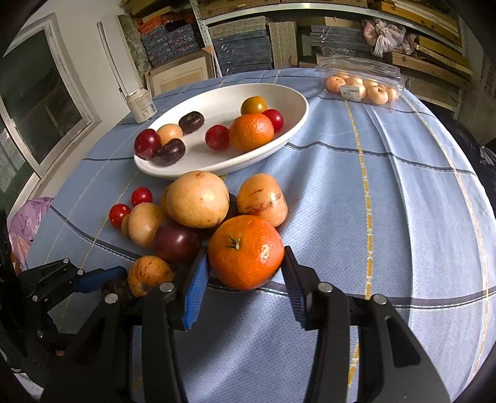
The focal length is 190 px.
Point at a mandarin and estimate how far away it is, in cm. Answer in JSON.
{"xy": [245, 248], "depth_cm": 9.8}
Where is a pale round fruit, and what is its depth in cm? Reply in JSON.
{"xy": [198, 195], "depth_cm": 12.2}
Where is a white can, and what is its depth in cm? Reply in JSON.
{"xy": [140, 102], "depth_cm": 37.8}
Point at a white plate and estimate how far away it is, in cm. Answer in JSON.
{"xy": [219, 105], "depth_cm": 31.9}
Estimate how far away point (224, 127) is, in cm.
21.2
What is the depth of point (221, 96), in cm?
32.1
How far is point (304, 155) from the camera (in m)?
0.198
